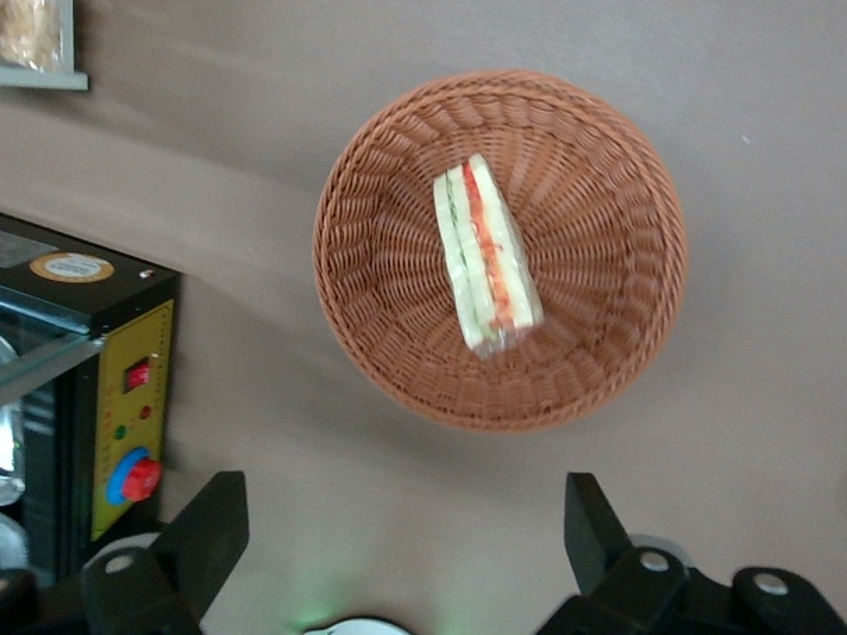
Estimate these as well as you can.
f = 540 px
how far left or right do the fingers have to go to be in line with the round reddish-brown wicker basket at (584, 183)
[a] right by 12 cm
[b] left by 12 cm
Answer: [a]
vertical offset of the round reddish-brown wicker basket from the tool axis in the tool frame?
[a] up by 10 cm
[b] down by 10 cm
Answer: [a]
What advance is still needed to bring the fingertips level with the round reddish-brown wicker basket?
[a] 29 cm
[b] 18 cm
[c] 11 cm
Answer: [a]
